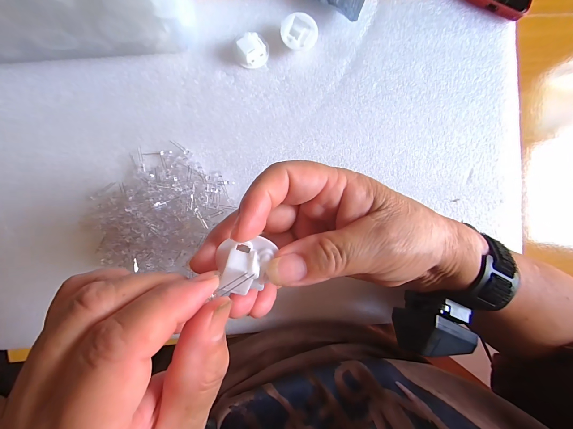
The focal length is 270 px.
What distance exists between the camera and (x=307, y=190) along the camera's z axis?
0.14 m

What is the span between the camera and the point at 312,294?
0.889 feet

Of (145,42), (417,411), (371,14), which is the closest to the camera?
(417,411)

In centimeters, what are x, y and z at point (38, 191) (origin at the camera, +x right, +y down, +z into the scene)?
(-23.1, -2.1, 24.9)

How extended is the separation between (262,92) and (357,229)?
18.2cm

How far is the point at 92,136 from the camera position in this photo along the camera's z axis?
249 mm

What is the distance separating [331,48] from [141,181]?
0.721ft

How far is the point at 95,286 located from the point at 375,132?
9.86 inches

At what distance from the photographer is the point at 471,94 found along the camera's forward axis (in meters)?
0.27

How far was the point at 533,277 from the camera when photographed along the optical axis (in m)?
0.20

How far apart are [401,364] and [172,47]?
0.34 meters

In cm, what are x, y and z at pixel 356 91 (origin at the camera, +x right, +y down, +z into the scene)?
(6.8, -11.9, 25.9)

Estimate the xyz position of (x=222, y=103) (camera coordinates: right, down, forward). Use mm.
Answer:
(-61, -105, 254)

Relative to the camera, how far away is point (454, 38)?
0.26 meters

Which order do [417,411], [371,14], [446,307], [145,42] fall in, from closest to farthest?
1. [417,411]
2. [446,307]
3. [145,42]
4. [371,14]

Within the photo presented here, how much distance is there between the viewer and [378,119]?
26.1cm

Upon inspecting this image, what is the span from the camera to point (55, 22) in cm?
19.9

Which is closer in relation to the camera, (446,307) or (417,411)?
(417,411)

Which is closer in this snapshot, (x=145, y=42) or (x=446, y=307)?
(x=446, y=307)

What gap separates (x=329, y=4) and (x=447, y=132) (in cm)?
16.7

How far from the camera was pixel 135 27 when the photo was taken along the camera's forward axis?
0.21 metres

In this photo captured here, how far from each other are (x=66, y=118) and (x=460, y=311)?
37.4cm

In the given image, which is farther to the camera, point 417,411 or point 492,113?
point 492,113
